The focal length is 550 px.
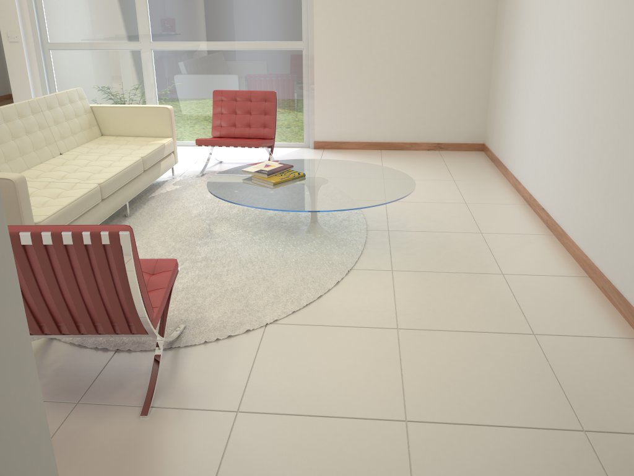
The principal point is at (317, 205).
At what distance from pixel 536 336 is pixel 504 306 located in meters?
0.31

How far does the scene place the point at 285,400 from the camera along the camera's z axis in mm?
2360

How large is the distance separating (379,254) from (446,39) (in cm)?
348

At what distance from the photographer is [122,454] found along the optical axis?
2.07 m

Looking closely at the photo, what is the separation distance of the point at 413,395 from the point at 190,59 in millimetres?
5360

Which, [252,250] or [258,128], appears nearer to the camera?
[252,250]

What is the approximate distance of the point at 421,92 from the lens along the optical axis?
647 cm

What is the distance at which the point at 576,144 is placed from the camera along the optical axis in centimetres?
374

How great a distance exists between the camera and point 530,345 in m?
2.74

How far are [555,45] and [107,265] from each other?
12.0 feet

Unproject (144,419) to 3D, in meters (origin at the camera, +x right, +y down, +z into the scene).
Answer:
(-0.71, 0.88, 2.25)

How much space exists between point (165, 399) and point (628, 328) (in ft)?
7.73

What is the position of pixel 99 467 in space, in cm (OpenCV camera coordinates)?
(-80, 96, 201)

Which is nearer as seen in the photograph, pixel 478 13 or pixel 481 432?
pixel 481 432

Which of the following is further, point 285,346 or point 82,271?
point 285,346

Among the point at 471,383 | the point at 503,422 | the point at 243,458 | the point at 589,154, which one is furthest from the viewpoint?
the point at 589,154

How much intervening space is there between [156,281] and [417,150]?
15.2 ft

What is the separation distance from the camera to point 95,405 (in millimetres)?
2340

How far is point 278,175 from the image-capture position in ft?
13.5

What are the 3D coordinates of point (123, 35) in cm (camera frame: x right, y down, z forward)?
(-234, -206, 662)

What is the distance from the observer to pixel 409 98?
6501 millimetres

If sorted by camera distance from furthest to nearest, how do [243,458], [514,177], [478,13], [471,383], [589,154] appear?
[478,13]
[514,177]
[589,154]
[471,383]
[243,458]

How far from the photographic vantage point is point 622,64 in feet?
10.1
